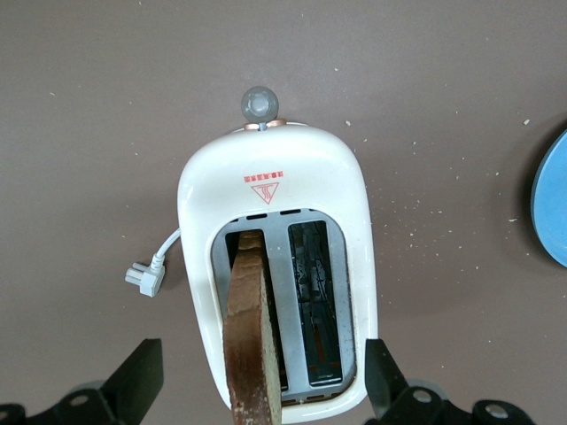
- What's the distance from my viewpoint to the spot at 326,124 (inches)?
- 14.3 in.
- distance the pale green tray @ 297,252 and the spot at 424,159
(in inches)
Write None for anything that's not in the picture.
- None
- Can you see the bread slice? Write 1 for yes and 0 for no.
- 1
